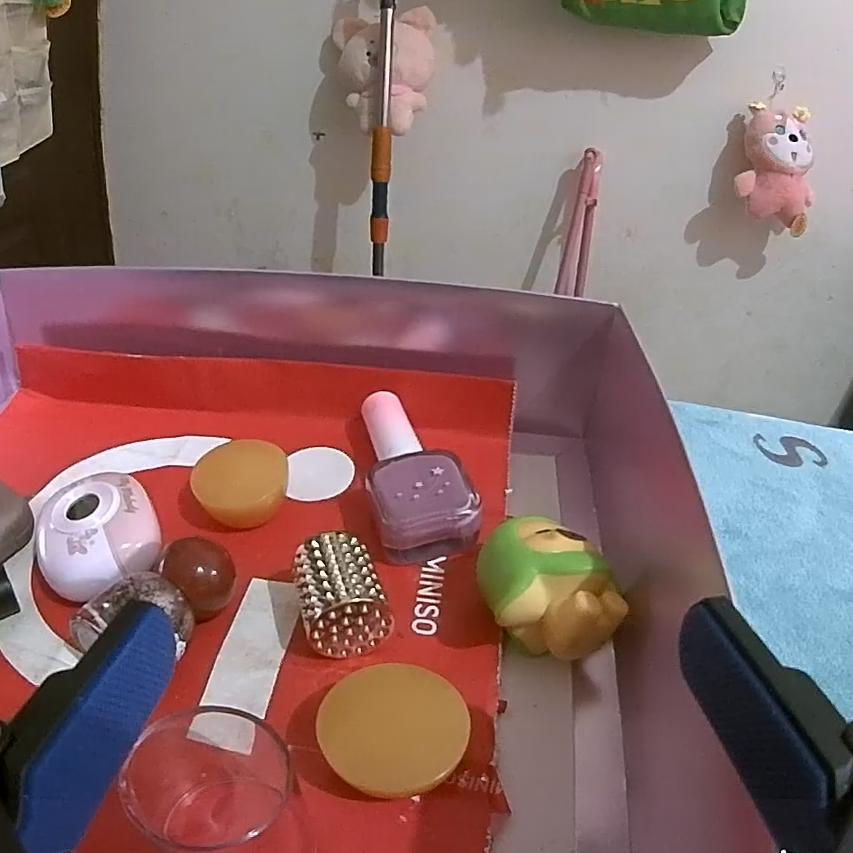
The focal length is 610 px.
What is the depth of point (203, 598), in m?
0.17
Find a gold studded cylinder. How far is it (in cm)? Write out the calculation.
Location: (348, 617)
Edge pixels: (301, 608), (378, 580)
Span in pixels = √((378 - 301)² + (608 - 580)²) = 82 px
Actual span ≈ 2.3 cm
Distance = focal length · actual span / span in pixels = 610 · 2.3 / 82 = 17.1 cm
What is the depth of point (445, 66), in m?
1.00
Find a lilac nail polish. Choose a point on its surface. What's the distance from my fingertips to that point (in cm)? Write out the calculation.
Where the fingertips would meet: at (429, 598), depth ≈ 12.9 cm
Lilac nail polish: at (420, 491), depth ≈ 20.8 cm
Ahead = object depth - fingertip depth = 20.8 - 12.9 = 7.9 cm
Right of the fingertips ≈ -0.2 cm
Down from the fingertips ≈ -1.5 cm
Straight-line distance = √(ahead² + right² + down²) = √(7.9² + (-0.2)² + (-1.5)²) = 8.0 cm
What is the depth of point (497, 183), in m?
1.11
